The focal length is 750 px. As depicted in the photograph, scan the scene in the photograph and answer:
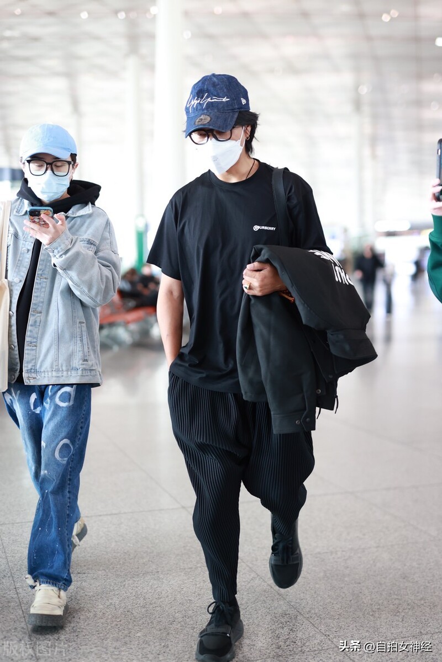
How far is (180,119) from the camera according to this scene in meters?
14.8

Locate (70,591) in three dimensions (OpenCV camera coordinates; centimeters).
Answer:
(-67, 116, 333)

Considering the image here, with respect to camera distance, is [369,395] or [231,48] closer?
[369,395]

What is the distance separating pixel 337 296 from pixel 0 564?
7.01 feet

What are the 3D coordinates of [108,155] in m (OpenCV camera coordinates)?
(-7.34, -11.45, 48.88)

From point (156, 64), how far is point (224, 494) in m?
13.6

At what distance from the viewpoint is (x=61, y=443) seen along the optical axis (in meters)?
3.10

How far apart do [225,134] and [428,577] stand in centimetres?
223

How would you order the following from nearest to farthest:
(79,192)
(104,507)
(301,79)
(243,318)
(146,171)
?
(243,318) → (79,192) → (104,507) → (301,79) → (146,171)

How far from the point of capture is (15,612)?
3066 millimetres

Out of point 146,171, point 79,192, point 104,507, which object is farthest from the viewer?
point 146,171

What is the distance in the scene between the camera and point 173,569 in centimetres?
357

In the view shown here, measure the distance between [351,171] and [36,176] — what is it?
56.4 metres

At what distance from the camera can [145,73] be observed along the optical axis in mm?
28062

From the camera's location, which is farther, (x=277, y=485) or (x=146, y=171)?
(x=146, y=171)

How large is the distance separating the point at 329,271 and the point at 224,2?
18.1 m

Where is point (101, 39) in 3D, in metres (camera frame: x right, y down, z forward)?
(-3.68, -9.00, 23.11)

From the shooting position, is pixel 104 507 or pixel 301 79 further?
pixel 301 79

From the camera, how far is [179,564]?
3.62 m

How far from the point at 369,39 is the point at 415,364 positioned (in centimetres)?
1548

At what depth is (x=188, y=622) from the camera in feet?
9.89

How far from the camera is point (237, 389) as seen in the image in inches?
110

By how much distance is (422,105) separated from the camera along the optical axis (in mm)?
33938
